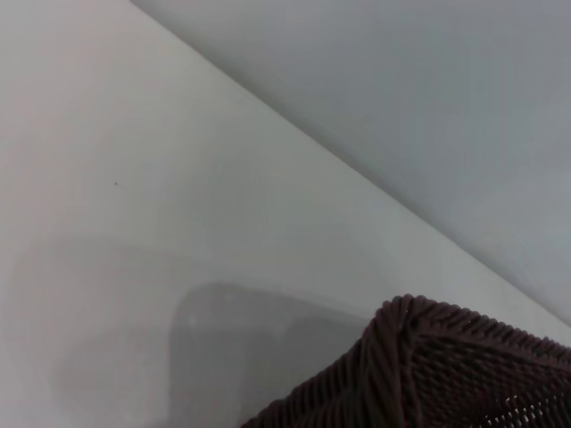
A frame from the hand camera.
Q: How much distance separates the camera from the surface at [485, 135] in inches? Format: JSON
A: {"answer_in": 16.5}
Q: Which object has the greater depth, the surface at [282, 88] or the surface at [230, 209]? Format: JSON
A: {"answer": "surface at [282, 88]"}
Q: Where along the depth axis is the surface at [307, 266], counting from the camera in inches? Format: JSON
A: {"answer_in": 13.4}
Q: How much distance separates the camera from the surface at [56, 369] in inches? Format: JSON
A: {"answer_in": 7.8}
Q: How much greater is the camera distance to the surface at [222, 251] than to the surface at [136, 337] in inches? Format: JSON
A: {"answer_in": 2.4}
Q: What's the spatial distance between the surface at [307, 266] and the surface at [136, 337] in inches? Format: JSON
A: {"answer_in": 5.4}
